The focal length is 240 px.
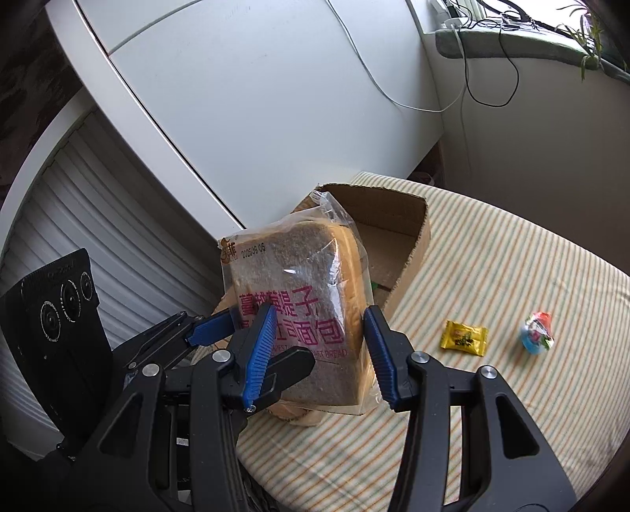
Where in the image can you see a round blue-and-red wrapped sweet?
(535, 333)

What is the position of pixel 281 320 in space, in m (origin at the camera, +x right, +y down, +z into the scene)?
(-0.018, 0.038, 0.123)

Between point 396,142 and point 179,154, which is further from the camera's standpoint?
point 396,142

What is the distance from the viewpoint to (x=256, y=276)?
131mm

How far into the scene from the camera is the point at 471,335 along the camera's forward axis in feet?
0.591

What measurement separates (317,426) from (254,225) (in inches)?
10.71

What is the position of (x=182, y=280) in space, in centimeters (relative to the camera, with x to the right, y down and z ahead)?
(-26.5, 6.2, 42.5)

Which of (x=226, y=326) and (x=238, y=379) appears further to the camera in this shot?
(x=226, y=326)

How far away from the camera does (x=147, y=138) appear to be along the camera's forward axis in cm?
19.9

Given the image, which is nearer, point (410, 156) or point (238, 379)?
point (238, 379)

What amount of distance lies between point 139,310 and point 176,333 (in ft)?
1.204

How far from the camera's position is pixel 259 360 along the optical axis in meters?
0.084

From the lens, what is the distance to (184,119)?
22.4 centimetres

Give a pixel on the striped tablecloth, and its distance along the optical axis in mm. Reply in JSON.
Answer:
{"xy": [512, 256], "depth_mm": 207}

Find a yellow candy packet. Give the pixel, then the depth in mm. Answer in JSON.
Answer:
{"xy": [465, 337], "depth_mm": 181}

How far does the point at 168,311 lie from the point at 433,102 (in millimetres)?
816

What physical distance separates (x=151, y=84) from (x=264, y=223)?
0.253 m

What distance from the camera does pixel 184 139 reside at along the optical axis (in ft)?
0.769

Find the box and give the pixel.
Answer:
[409, 240]

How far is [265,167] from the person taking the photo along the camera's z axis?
319 mm

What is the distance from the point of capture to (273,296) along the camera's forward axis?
125 mm

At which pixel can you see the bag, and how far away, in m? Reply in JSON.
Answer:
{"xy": [299, 310], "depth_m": 0.118}
